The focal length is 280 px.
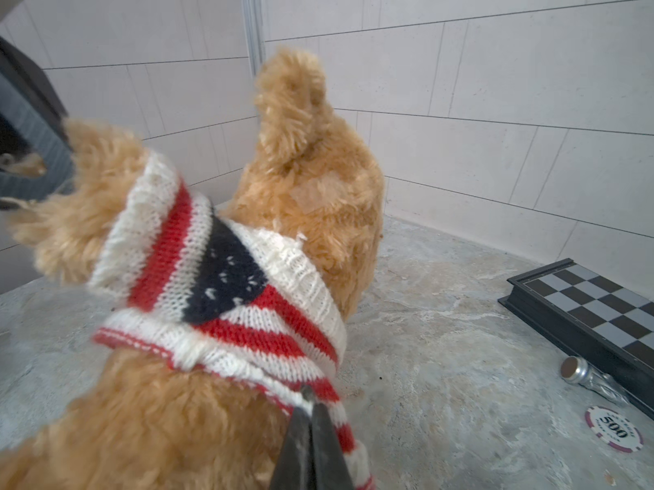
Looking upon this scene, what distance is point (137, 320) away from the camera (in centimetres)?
8.2

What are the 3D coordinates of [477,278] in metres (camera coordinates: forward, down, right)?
(0.473, 0.055, 0.245)

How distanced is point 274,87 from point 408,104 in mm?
539

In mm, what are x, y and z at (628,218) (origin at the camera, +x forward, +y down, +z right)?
(447, -34, 437)

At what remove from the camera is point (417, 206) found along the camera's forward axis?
0.64 m

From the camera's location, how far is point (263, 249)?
0.11m

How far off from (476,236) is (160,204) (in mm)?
614

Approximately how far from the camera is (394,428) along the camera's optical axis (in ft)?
0.90

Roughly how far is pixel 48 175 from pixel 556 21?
58.6cm

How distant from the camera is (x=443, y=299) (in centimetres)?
43.1

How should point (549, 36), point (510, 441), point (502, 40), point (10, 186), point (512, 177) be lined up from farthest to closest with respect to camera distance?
point (512, 177) > point (502, 40) > point (549, 36) > point (510, 441) > point (10, 186)

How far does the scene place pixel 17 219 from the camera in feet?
0.27

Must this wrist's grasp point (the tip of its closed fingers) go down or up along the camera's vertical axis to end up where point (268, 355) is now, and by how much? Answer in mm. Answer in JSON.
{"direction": "up", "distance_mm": 21}

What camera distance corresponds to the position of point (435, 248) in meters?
0.54

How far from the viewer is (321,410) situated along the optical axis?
0.08m

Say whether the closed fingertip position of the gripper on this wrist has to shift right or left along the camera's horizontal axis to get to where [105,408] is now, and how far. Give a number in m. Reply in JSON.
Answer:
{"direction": "left", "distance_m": 0.059}

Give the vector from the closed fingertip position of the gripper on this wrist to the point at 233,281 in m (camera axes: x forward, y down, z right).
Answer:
(0.008, -0.044, -0.026)

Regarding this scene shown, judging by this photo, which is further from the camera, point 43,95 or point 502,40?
point 502,40

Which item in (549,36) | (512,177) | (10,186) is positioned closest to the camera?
(10,186)

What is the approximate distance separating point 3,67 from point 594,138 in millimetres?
609

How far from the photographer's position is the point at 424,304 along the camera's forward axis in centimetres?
42.2

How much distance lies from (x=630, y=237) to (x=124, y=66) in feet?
3.05

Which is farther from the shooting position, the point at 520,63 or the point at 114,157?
the point at 520,63

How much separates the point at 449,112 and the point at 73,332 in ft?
2.32

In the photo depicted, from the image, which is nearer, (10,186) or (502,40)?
(10,186)

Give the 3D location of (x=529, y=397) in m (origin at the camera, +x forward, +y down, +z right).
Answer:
(0.308, 0.156, 0.218)

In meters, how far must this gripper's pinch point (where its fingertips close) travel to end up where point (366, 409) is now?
0.23
